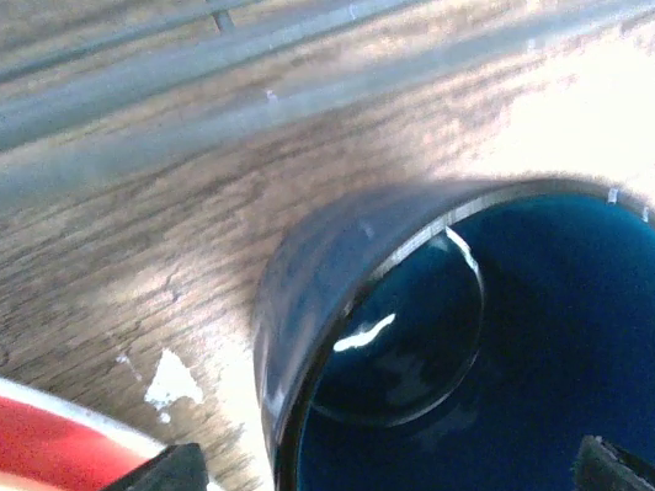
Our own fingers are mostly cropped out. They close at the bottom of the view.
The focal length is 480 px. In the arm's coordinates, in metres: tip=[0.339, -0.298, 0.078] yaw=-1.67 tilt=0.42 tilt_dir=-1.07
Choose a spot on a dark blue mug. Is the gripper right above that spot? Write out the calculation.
Dark blue mug: at (452, 330)
Spot straight below the gripper: (320, 366)
Error right in the image ≈ 0.046 m
Error up in the image ≈ 0.008 m
Image right, in the arm's axes = (cos(yaw), sin(yaw)) = (cos(-1.67), sin(-1.67)) = (-0.099, -0.995)
Image up, in the arm's axes = (-sin(yaw), cos(yaw)) = (0.995, -0.099)
Move = error right × image right + error up × image up = 0.046 × (-0.099, -0.995) + 0.008 × (0.995, -0.099) = (0.003, -0.047) m
Goal = tip + move = (0.339, -0.298) + (0.003, -0.047) = (0.342, -0.345) m
Length of the move = √(0.003² + (-0.047)²) = 0.047 m
Lined up (within 0.02 m)? 0.047 ≥ 0.02, so no
